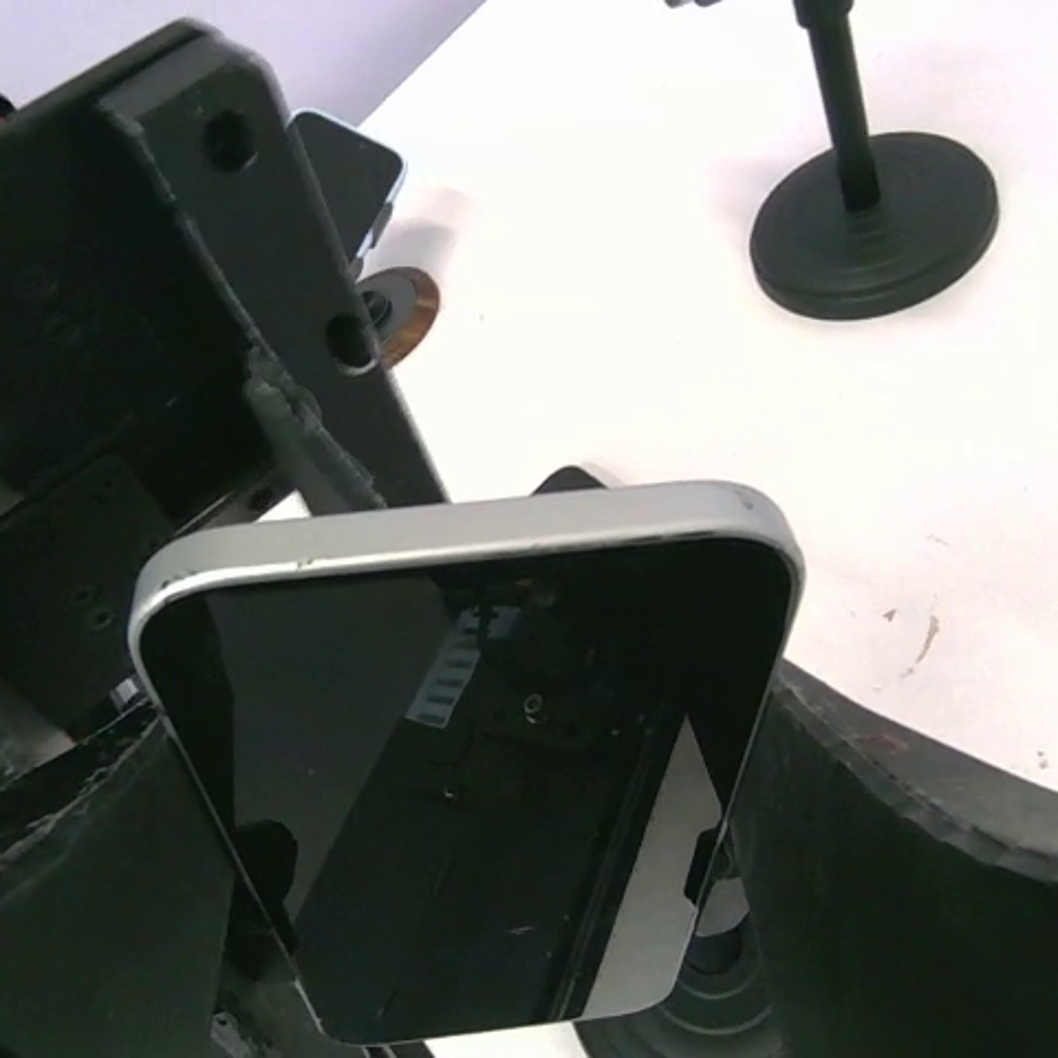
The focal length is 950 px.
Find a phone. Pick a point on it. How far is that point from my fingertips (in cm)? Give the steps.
Where the fingertips would meet: at (482, 651), depth ≈ 14.9 cm
Phone: at (452, 682), depth ≈ 10.4 cm
Forward = object depth − fingertip depth = 10.4 − 14.9 = -4.5 cm
Right of the fingertips ≈ -0.3 cm
Down from the fingertips ≈ -0.2 cm
Total distance = √(forward² + right² + down²) = √((-4.5)² + (-0.3)² + (-0.2)²) = 4.5 cm
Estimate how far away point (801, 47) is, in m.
0.58
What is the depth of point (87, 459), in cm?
14.1
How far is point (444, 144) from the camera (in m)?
0.72
